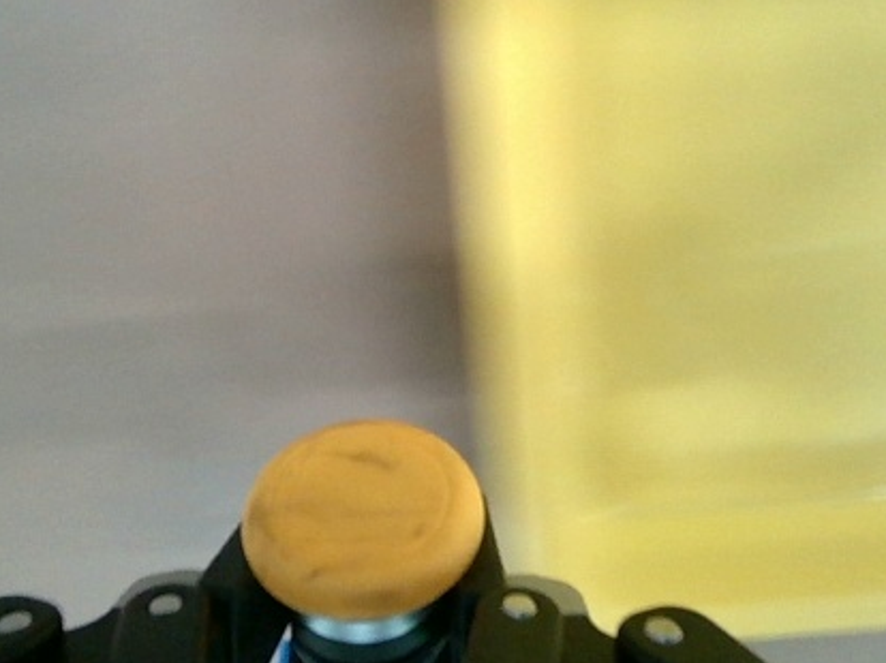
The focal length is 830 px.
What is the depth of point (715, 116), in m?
0.192
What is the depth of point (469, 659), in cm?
10.3
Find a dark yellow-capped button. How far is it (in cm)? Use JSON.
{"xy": [362, 525], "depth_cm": 11.7}
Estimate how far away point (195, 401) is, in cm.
22.6
